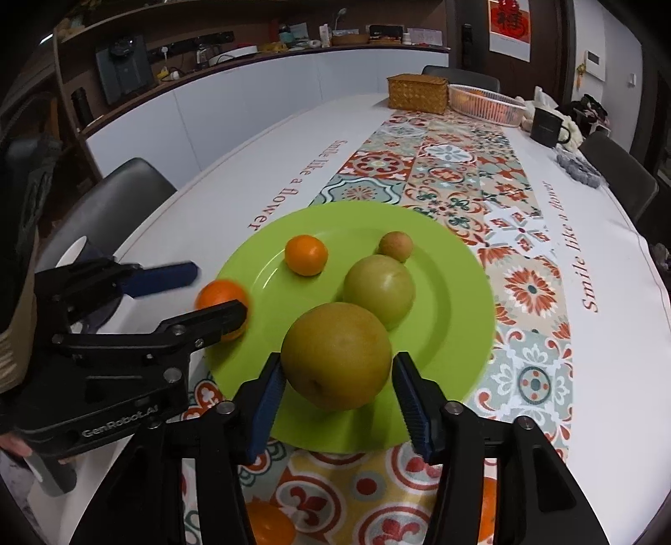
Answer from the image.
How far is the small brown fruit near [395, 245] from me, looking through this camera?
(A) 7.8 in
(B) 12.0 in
(A) 7.8 in
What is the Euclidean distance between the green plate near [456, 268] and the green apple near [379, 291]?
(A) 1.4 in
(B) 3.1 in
(B) 3.1 in
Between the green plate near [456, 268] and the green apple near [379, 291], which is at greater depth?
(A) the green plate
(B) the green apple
(A) the green plate
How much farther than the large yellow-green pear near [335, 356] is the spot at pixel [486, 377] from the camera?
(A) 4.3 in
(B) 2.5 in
(B) 2.5 in
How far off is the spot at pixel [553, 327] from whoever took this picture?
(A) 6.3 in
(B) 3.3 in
(A) 6.3 in
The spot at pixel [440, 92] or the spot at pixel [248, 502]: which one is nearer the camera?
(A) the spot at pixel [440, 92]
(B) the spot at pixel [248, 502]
(B) the spot at pixel [248, 502]
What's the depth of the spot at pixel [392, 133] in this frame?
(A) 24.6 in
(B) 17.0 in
(B) 17.0 in
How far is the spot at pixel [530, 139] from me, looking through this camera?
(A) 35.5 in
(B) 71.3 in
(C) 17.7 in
(C) 17.7 in
